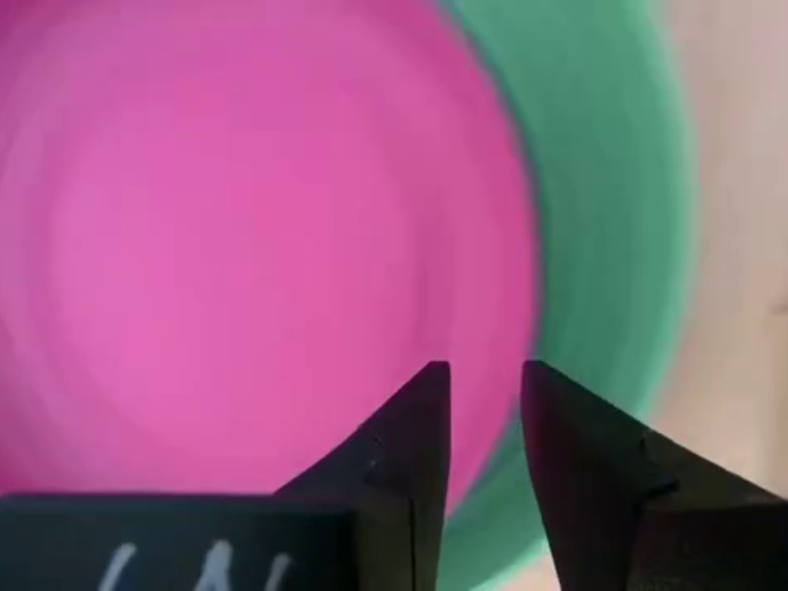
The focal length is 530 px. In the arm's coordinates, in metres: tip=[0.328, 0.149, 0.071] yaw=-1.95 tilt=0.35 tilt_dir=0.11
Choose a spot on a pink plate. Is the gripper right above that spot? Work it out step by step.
Pink plate: pixel (224, 207)
Going straight down, the gripper lands at: (505, 353)
Offset right in the picture ~ -0.091 m
Offset up in the picture ~ 0.048 m
Picture right, in the arm's axes = (cos(yaw), sin(yaw)) = (cos(-1.95), sin(-1.95)) = (-0.370, -0.929)
Picture up, in the arm's axes = (-sin(yaw), cos(yaw)) = (0.929, -0.370)
Move = offset right * picture right + offset up * picture up = -0.091 * (-0.370, -0.929) + 0.048 * (0.929, -0.370) = (0.078, 0.067) m
Target = tip + move = (0.328, 0.149) + (0.078, 0.067) = (0.406, 0.216) m
Distance to move = sqrt(0.078**2 + 0.067**2) = 0.103 m
Lined up (within 0.02 m)? 0.103 >= 0.02, so no
